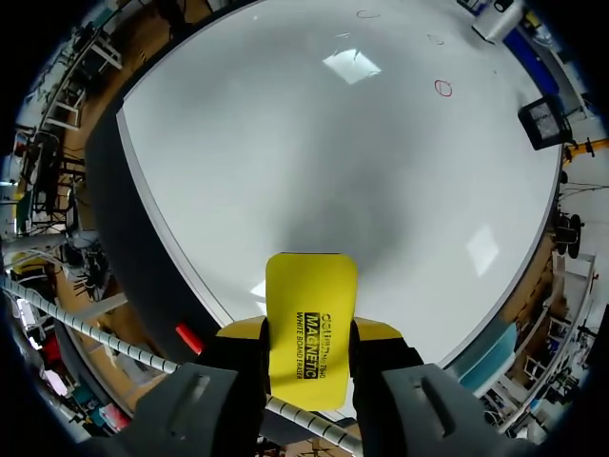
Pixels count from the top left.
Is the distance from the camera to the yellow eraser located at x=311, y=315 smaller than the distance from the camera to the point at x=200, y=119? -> yes
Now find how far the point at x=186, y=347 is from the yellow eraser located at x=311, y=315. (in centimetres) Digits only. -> 19.5
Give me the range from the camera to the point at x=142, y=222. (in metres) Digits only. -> 0.167
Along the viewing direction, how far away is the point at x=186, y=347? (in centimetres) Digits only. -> 17.7
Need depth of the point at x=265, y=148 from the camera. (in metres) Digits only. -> 0.159
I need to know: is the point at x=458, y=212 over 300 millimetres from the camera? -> no
